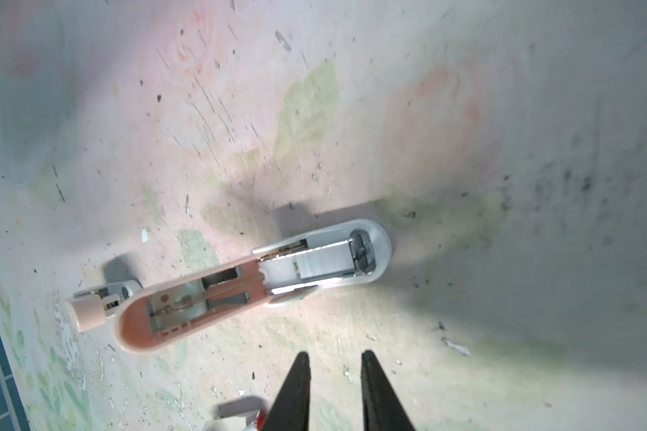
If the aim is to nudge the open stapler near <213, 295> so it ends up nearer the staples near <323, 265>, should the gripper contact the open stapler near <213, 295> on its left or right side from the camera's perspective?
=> left
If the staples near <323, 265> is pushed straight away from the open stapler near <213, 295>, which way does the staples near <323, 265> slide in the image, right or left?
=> right
